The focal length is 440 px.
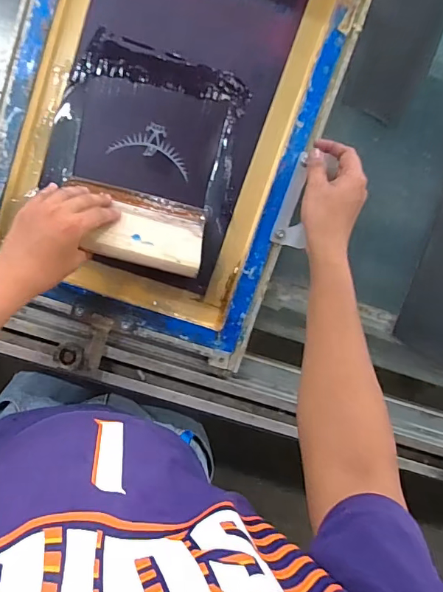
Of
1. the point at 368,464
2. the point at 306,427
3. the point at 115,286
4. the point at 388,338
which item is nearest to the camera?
the point at 368,464

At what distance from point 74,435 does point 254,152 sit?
0.416m

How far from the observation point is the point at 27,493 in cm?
30.0

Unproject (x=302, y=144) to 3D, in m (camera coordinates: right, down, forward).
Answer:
(0.095, -0.189, 0.574)

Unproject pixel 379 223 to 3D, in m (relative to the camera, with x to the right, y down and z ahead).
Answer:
(0.214, -0.101, 0.656)

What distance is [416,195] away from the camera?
0.634 meters

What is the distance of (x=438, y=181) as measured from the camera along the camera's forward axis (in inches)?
24.51

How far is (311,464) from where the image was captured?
433mm

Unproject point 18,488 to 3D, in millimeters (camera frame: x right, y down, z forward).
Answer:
(-153, 143, 307)

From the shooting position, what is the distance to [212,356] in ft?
1.950

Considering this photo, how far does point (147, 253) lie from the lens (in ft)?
1.642

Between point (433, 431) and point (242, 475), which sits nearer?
point (433, 431)

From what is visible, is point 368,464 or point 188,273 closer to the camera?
point 368,464

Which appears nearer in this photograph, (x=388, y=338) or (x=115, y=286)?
(x=115, y=286)

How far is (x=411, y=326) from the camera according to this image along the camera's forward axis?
2.171ft

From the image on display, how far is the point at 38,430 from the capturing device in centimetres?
41.4

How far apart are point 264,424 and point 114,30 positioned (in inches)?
21.32

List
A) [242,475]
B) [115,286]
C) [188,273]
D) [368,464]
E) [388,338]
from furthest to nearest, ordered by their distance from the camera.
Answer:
[242,475] > [388,338] > [115,286] > [188,273] > [368,464]

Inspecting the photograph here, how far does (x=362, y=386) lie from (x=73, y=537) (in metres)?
0.290

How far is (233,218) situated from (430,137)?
0.896 ft

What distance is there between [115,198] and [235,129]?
183 mm

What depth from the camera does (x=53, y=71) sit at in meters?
0.529

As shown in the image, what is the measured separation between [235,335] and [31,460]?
12.17 inches
